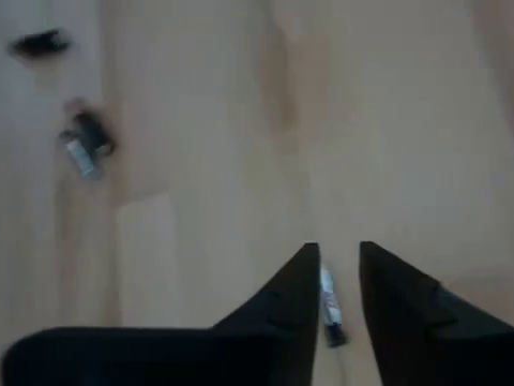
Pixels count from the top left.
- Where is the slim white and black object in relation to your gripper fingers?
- It is between my two gripper fingers in the view.
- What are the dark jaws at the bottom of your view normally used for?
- They are used for gripping and picking up objects.
- How far from the tips of my gripper is the point at x=329, y=306 (centimeters)?
- 8 cm
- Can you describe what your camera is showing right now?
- It's a dim, blurry view of a pale wood-look surface with a few small dark and light objects at the upper left, and a slim white and black object near my dark gripper fingers.
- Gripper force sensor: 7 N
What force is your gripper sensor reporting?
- 7 N
